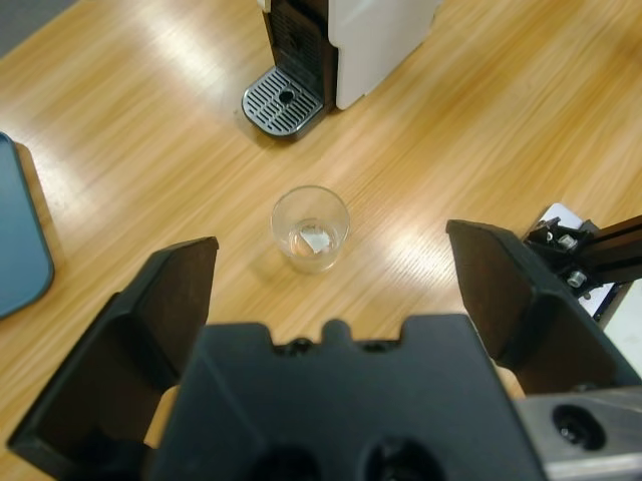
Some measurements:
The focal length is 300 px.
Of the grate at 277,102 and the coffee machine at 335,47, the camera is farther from the grate.
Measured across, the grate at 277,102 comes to 8.3 cm.
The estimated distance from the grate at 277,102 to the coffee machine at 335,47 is 10.0 cm.
